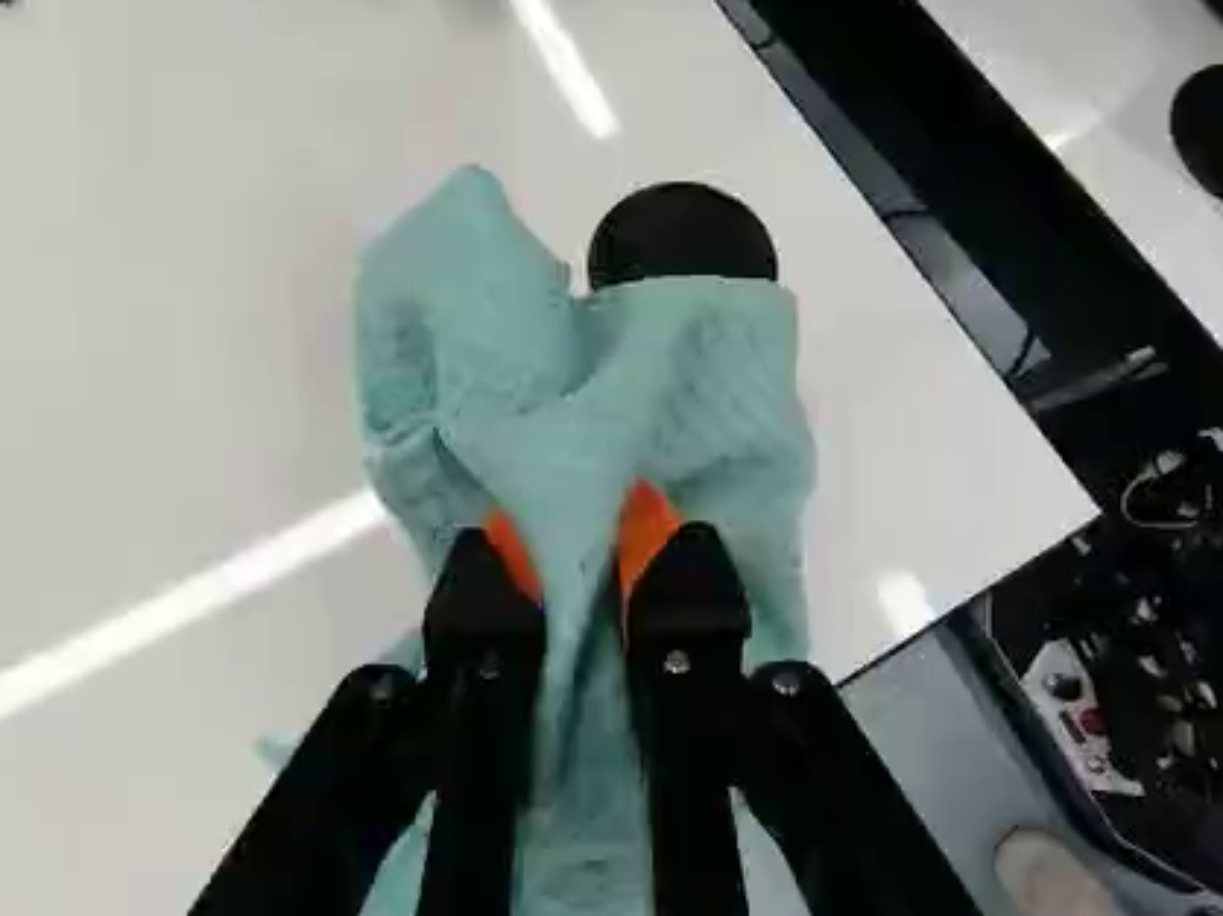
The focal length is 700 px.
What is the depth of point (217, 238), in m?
0.337
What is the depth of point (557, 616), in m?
0.124
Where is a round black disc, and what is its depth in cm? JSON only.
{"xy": [680, 238], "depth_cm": 33.3}
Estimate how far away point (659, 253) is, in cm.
33.0
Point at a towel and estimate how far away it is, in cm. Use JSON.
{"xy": [490, 376], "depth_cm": 15.2}
